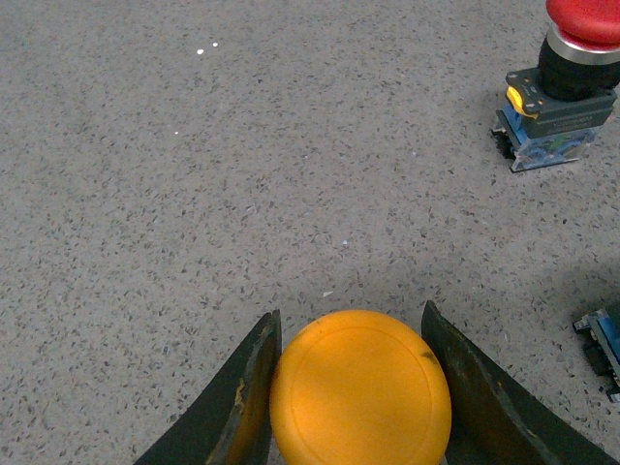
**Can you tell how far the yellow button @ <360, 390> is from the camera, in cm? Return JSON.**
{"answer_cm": 7.7}

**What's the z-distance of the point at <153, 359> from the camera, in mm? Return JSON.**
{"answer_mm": 167}

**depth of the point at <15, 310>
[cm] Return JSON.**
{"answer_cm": 18.8}

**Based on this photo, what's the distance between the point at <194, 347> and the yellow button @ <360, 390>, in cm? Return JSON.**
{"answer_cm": 11.0}

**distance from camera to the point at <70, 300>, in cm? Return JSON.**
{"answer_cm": 18.7}

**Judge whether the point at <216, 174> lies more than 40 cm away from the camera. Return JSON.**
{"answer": false}

